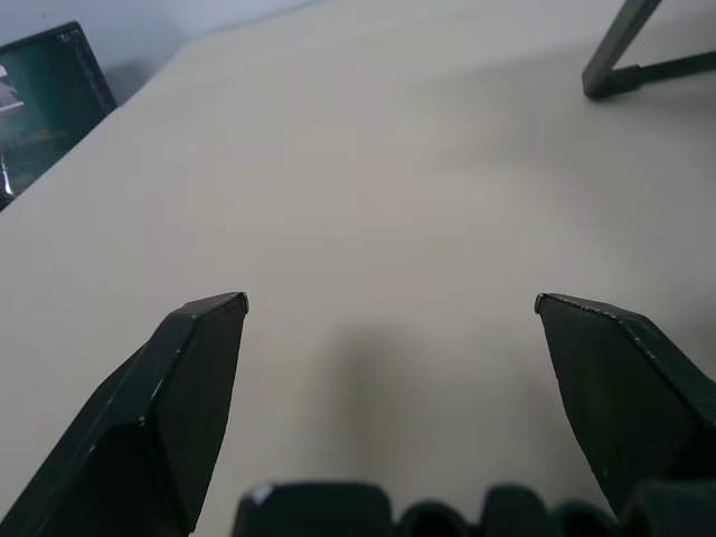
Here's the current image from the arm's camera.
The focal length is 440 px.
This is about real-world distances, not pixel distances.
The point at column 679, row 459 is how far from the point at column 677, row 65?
Around 0.218 metres.
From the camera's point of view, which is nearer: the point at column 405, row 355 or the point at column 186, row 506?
The point at column 186, row 506.
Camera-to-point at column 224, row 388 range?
Around 0.086 metres.
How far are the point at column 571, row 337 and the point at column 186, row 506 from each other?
Around 0.076 metres.
